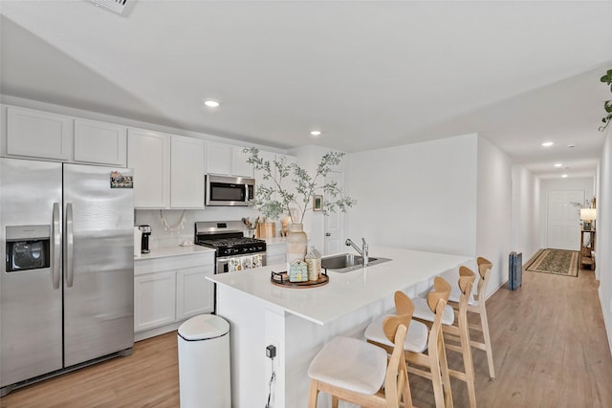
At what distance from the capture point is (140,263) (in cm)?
309

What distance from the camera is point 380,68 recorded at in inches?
85.7

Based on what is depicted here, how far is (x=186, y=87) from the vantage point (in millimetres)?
2549

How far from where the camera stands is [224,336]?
191cm

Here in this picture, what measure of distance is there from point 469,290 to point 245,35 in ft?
7.39

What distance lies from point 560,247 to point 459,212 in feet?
26.8

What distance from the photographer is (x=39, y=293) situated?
2.37 m

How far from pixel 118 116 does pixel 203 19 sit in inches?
92.0

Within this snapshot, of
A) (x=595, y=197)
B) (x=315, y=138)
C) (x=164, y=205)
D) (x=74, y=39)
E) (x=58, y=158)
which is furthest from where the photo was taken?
(x=595, y=197)

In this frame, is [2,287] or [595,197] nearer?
[2,287]

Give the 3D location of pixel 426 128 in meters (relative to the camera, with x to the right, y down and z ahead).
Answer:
(1.51, -0.95, 3.79)

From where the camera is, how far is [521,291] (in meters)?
4.97

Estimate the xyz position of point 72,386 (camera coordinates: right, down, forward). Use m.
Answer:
(-1.84, 1.44, 2.37)

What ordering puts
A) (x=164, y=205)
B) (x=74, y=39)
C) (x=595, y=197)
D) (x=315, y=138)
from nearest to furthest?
1. (x=74, y=39)
2. (x=164, y=205)
3. (x=315, y=138)
4. (x=595, y=197)

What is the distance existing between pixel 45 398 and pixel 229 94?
2772 millimetres

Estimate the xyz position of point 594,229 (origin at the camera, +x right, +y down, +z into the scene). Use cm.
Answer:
(654, 59, 681)

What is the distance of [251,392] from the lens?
1873mm

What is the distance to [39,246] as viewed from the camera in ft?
7.83

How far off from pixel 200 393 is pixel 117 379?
1.12m

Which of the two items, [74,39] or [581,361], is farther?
[581,361]

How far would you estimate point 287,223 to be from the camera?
497 cm

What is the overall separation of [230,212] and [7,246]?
2529 mm

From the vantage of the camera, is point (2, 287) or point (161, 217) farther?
point (161, 217)
